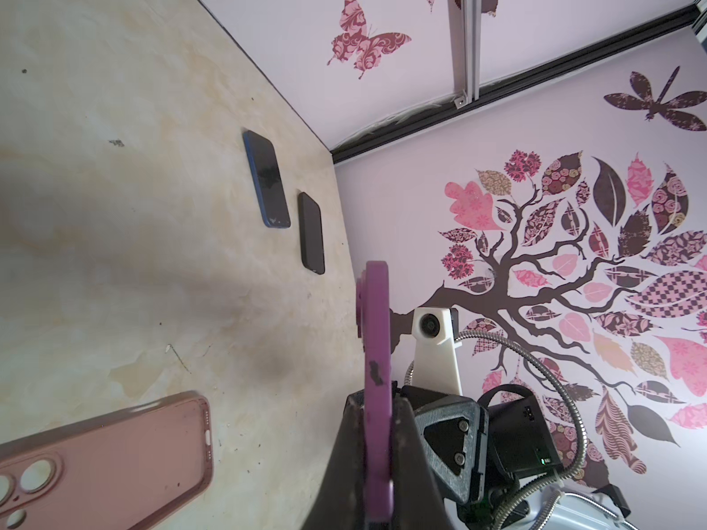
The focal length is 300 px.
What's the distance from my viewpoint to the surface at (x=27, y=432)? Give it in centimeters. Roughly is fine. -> 19 centimeters
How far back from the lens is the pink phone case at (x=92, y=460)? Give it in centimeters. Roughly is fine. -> 22 centimeters
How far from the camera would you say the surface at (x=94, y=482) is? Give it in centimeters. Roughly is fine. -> 22 centimeters
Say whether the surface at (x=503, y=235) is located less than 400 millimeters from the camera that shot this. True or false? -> false
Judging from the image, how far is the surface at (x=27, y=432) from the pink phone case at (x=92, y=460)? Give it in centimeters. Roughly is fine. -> 4 centimeters
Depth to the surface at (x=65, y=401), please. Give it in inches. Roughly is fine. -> 8 inches
